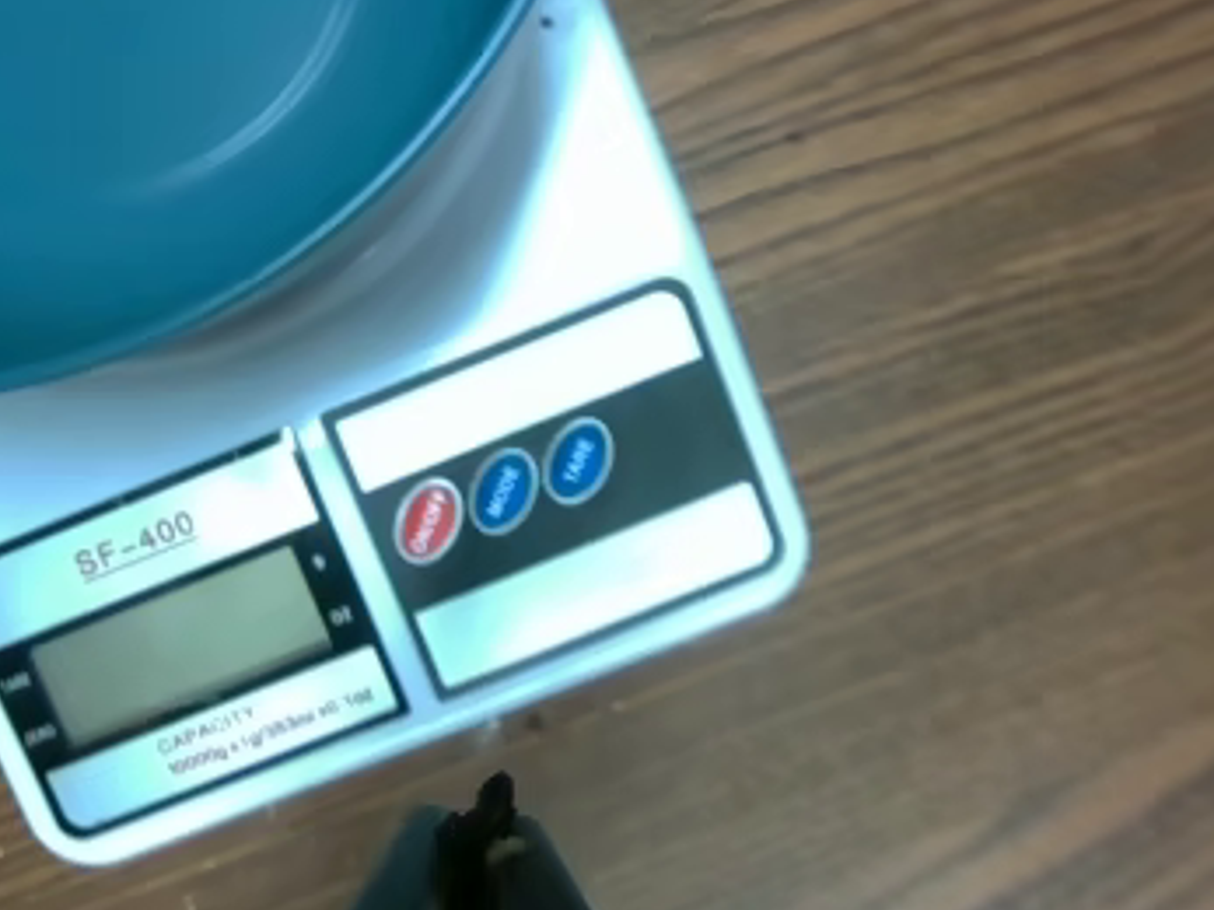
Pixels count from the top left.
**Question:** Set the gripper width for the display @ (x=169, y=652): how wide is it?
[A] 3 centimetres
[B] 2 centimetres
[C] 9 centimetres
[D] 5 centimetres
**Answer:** B

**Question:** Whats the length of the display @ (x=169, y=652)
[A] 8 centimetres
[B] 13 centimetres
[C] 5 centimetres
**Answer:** C

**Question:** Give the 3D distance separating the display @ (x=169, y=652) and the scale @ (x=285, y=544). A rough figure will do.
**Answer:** 3 centimetres

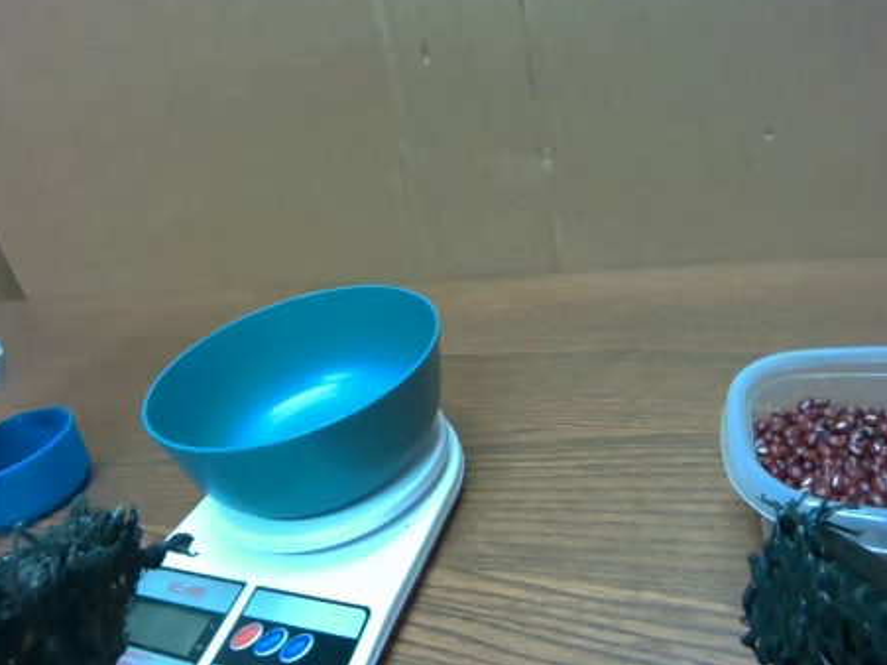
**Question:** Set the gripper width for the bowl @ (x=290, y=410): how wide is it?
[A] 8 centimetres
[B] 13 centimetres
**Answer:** B

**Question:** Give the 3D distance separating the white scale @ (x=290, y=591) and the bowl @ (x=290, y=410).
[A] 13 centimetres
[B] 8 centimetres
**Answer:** A

